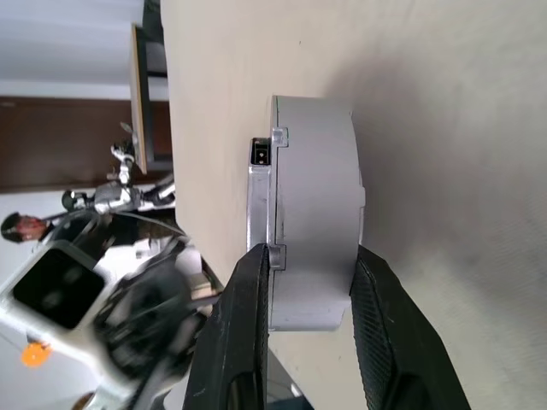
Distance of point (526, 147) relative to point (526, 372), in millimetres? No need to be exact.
60 mm.

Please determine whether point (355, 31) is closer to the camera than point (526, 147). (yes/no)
No.

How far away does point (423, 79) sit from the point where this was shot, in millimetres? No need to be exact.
106 mm.

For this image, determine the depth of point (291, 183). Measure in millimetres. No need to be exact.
87 mm.

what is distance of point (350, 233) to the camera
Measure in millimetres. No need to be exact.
86 mm.

